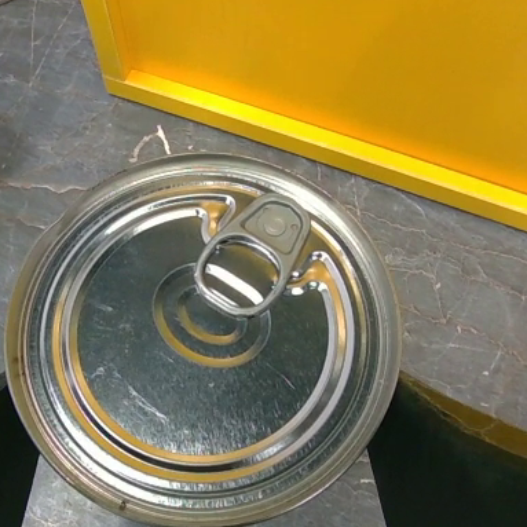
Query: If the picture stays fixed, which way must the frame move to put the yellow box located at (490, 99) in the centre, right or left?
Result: right
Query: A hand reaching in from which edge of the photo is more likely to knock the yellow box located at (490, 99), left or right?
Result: right
